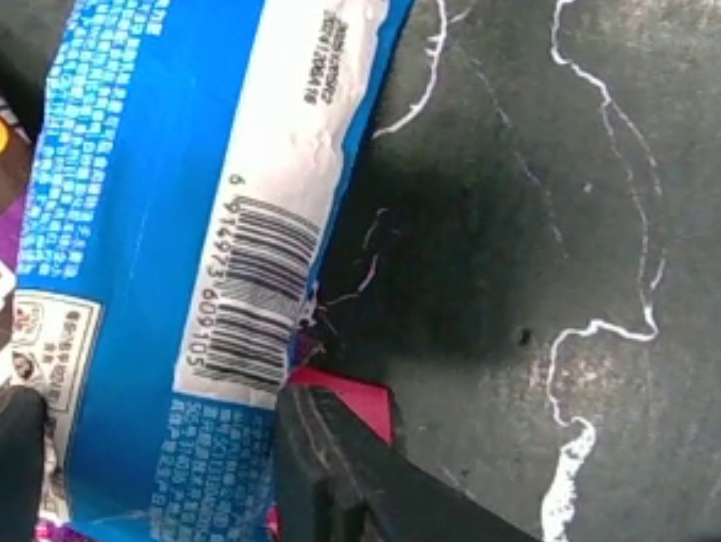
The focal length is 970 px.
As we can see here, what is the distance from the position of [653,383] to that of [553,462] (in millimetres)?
24

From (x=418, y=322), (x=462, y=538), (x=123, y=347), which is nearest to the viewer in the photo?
(x=462, y=538)

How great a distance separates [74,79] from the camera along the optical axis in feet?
0.499

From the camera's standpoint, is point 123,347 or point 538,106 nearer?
point 123,347

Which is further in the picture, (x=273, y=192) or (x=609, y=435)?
(x=609, y=435)

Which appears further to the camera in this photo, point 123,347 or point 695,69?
point 695,69

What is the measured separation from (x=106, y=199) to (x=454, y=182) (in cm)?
6.7

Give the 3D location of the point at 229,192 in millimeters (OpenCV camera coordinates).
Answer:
(-20, -12, 146)

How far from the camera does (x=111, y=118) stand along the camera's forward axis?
0.486 feet

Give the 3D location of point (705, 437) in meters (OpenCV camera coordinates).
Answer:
(0.063, 0.031, 0.189)

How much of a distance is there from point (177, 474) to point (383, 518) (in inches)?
2.22

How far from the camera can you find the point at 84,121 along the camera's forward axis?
0.149 metres

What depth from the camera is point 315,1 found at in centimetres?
15.6

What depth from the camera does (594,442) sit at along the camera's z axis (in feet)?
0.631

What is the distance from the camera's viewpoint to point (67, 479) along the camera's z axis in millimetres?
139

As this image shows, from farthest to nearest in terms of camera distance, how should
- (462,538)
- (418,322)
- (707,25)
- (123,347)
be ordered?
1. (418,322)
2. (707,25)
3. (123,347)
4. (462,538)

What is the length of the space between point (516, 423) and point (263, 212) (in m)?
0.075

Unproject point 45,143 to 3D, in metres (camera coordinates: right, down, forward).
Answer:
(-0.051, -0.021, 0.150)

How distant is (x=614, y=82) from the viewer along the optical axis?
0.174m

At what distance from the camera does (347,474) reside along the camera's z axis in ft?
0.341

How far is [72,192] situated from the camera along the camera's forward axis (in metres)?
0.146

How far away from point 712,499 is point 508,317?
52mm

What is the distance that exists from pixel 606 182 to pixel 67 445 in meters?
0.104
